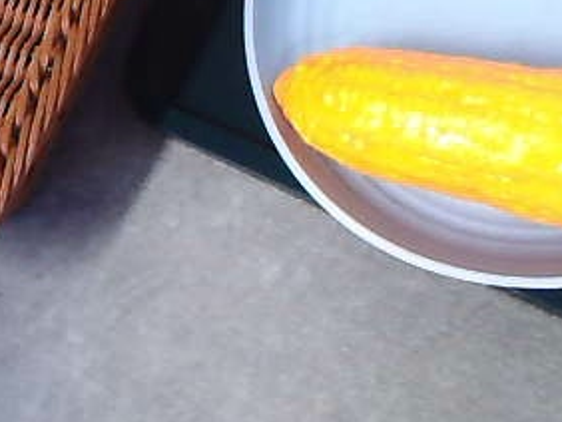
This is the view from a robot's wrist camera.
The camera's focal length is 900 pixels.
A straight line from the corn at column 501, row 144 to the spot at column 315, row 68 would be 6.7 cm long.
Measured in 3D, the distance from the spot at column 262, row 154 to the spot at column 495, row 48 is 9.0 cm.
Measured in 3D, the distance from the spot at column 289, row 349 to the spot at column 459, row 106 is 10.5 cm.
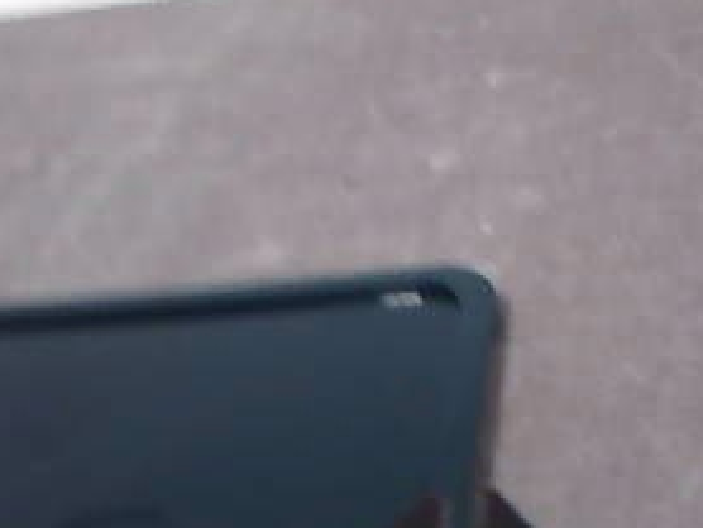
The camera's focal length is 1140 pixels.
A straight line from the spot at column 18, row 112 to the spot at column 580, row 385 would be 40.8 cm long.
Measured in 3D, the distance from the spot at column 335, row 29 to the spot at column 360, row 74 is 7.6 cm.
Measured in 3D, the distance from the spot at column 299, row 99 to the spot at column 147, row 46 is 15.7 cm.
